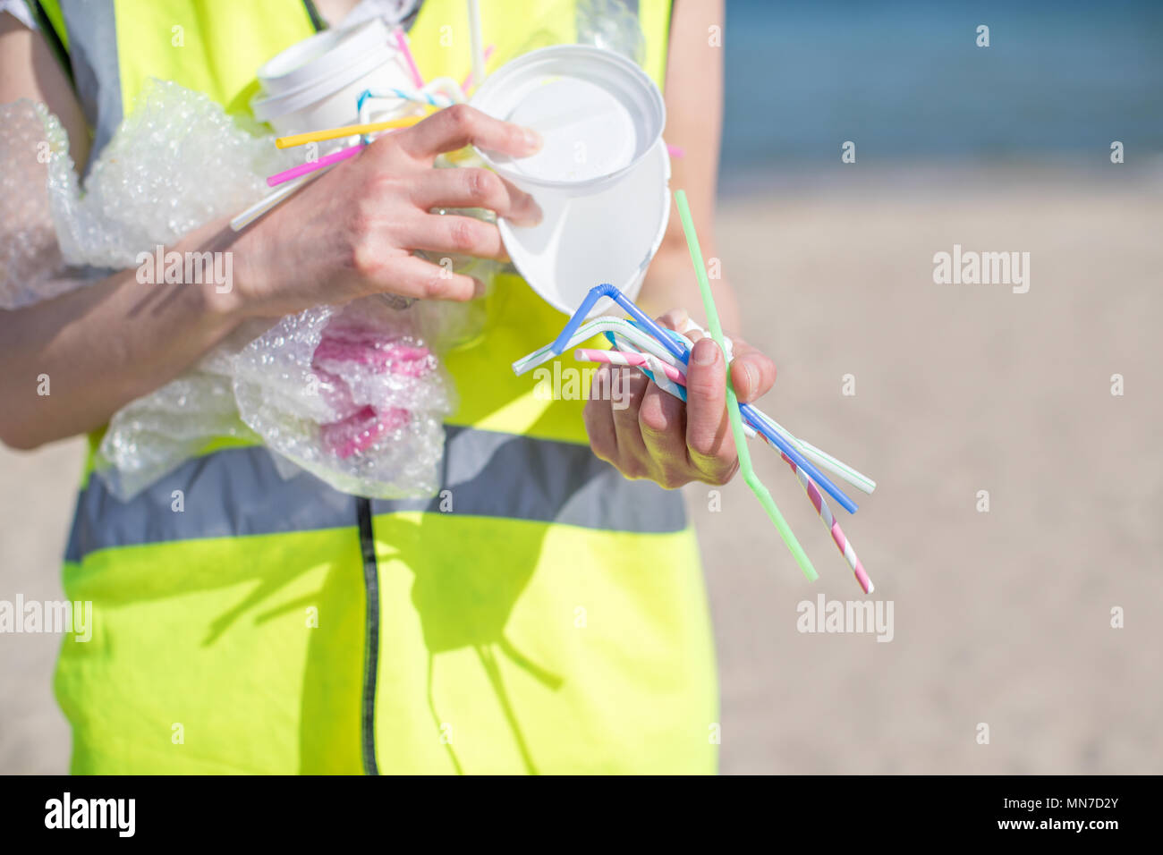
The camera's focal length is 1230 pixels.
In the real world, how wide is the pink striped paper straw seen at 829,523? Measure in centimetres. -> about 0.6 centimeters
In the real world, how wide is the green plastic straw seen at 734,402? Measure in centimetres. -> about 0.5 centimeters
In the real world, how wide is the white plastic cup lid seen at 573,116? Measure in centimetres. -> about 10.2 centimeters
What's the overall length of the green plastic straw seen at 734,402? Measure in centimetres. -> about 19.2 centimeters
